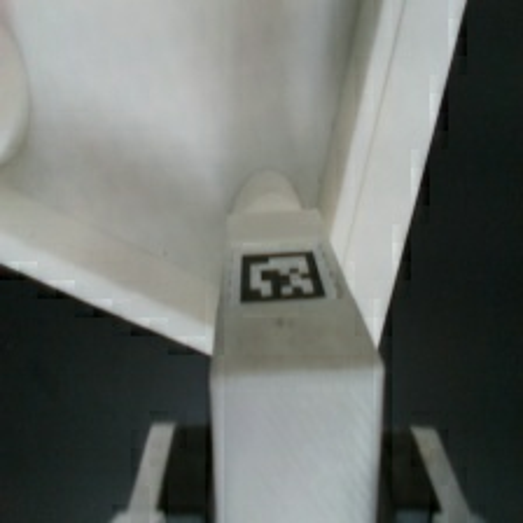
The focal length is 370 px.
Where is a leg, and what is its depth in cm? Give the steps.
Pixel: (286, 351)
Endpoints: (215, 349), (377, 349)
Size in pixels = 377 - 215 = 162 px
True size: about 3.2 cm
Depth = focal length * true size / size in pixels = 370 * 3.2 / 162 = 7.3 cm
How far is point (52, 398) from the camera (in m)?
0.172
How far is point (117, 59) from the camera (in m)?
0.146
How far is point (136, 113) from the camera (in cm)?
15.0
